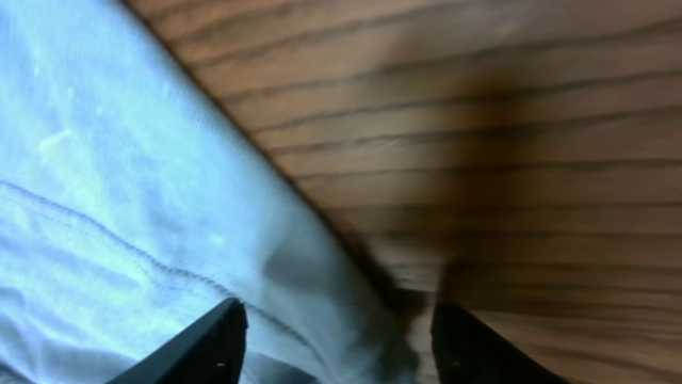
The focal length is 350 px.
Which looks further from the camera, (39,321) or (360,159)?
(39,321)

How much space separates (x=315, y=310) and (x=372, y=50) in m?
0.078

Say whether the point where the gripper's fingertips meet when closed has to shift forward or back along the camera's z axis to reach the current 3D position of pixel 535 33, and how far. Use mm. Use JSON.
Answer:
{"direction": "back", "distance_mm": 17}

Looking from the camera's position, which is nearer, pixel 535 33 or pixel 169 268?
pixel 535 33

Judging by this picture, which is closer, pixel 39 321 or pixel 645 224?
pixel 645 224

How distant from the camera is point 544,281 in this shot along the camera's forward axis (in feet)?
0.302

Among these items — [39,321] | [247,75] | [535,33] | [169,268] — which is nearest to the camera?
[535,33]

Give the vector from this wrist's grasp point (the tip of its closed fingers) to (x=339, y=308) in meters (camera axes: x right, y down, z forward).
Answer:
(0.001, 0.001, 0.011)

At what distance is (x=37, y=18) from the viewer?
4.39 inches

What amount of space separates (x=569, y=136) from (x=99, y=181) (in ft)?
0.483

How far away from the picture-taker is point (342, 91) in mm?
93

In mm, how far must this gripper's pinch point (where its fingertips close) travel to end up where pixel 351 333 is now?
16

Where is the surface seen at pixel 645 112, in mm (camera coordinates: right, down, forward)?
(69, -17, 76)

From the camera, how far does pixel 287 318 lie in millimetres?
114

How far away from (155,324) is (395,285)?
9.8 centimetres

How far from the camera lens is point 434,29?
0.083m

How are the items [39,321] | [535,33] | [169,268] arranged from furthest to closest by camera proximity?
[39,321], [169,268], [535,33]

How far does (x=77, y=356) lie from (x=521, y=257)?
0.187 meters

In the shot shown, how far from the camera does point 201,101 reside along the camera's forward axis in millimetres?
104

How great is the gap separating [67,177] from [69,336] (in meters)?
0.077

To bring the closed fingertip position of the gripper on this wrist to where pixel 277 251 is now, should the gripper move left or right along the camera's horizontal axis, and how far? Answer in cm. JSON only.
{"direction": "left", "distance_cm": 1.9}

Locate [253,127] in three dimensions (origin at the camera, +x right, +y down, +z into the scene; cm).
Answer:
(-2.5, -1.9, 10.2)

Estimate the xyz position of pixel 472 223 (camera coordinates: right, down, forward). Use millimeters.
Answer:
(36, 9, 93)

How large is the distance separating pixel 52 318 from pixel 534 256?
193mm

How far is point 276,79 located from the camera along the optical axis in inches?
3.80

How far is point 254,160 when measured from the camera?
0.104 meters

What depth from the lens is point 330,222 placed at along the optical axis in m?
0.104
